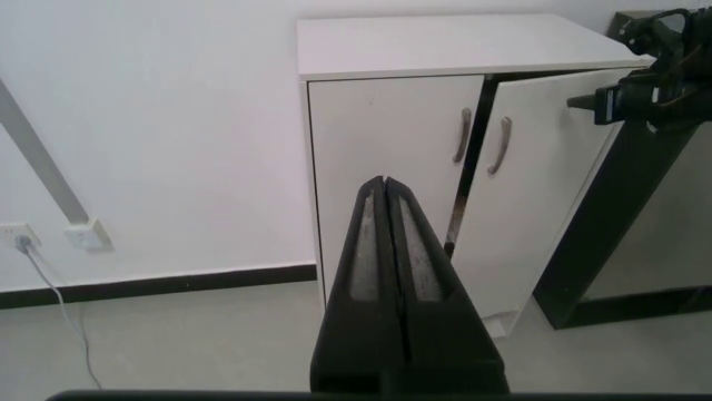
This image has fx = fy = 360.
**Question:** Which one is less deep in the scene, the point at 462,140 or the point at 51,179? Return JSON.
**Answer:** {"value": "point at 462,140"}

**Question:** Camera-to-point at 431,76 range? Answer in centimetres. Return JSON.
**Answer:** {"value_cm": 46.7}

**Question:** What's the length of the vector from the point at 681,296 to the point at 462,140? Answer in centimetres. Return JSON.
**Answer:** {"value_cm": 98.6}

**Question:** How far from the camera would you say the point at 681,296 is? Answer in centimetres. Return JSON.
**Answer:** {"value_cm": 103.2}

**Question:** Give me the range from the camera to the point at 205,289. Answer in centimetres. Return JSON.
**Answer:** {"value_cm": 106.4}

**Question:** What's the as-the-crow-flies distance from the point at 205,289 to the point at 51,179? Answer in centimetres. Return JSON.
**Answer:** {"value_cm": 46.7}

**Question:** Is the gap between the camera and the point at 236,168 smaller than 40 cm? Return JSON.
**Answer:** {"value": false}

